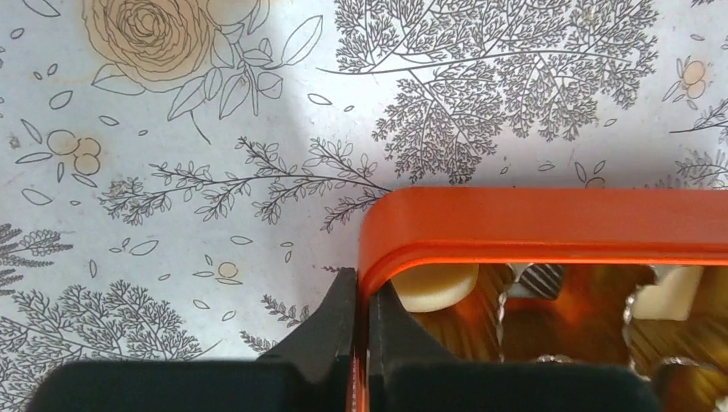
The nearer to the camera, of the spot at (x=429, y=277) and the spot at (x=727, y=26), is the spot at (x=429, y=277).
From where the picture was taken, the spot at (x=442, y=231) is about 12.3 cm away.
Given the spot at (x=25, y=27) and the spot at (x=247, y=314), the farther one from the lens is the spot at (x=247, y=314).
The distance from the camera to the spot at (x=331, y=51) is 15.3 cm.
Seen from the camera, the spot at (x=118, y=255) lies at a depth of 16.3 cm.
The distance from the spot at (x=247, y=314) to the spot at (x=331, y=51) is 11.0 cm.
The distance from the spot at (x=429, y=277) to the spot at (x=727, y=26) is 16.3 cm.
